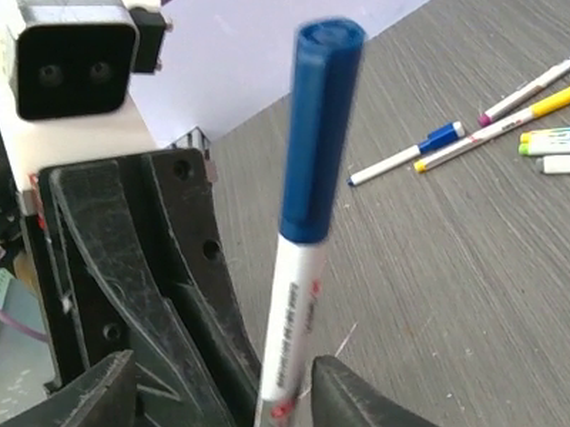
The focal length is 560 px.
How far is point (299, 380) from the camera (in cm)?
14.4
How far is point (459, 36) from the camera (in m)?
0.595
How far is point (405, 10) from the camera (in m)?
0.714
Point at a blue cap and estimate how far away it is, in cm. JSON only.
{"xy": [328, 44], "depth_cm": 9.1}
